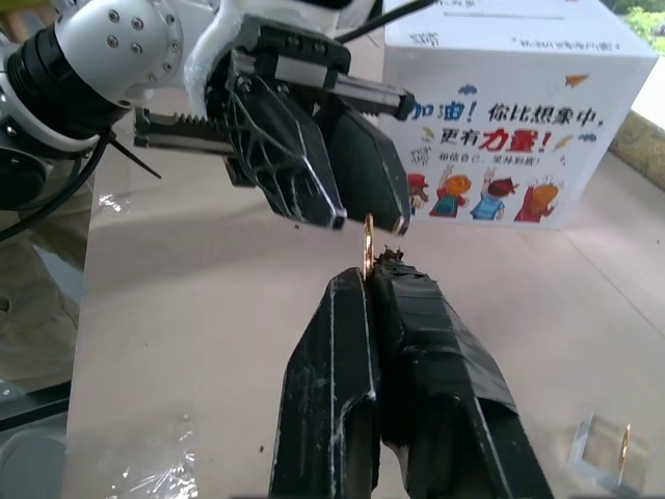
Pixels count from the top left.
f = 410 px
point (597, 315) rearward offset from point (245, 142) (meters) = 0.159
point (507, 40) rearward offset from point (407, 197) (meters) = 0.140
point (232, 262) rearward offset from point (445, 68) (meters) = 0.059
lens-to-point (229, 306) distance (meters) = 0.295
real distance point (407, 197) to point (229, 306) (meters) = 0.207
direct distance point (597, 315)–point (232, 262) (meters) = 0.273
point (445, 68) to point (245, 142) dist (meters) = 0.186
